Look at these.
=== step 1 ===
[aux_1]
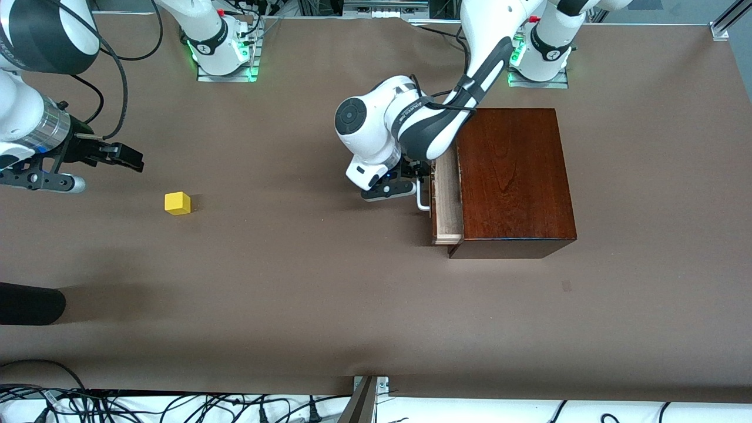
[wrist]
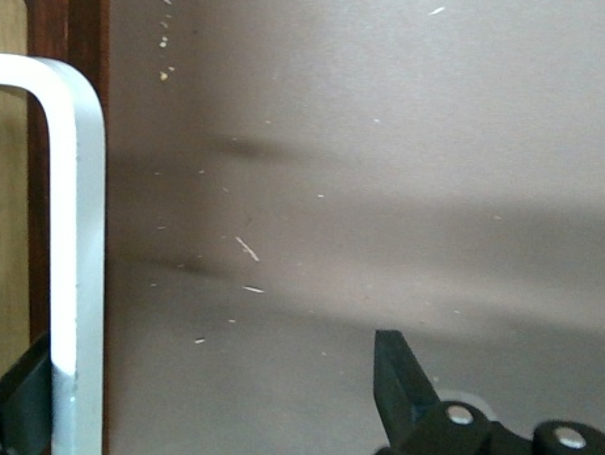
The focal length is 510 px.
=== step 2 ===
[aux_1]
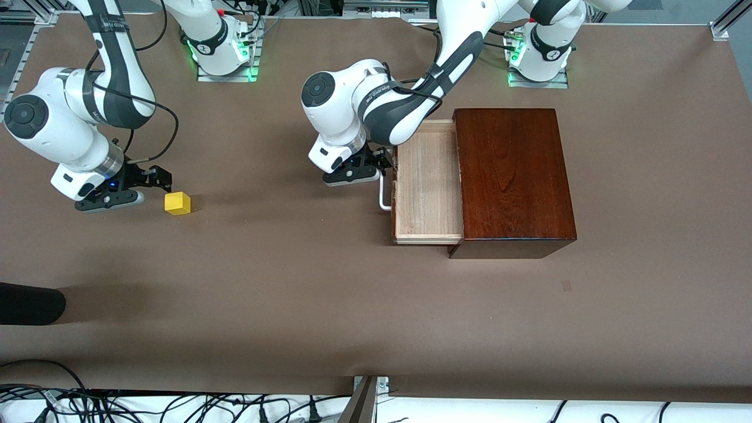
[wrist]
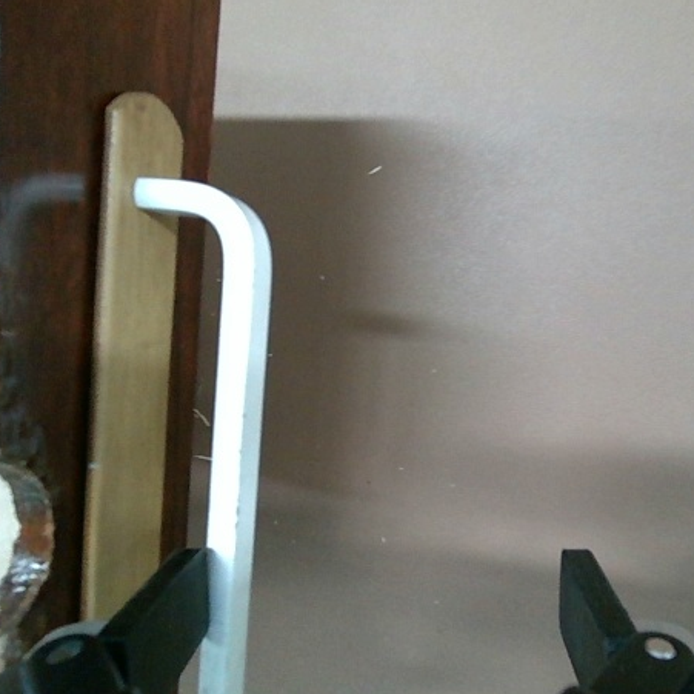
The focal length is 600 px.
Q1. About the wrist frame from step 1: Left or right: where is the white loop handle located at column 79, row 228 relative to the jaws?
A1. left

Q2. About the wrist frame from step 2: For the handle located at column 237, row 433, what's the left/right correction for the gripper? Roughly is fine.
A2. 3 centimeters left

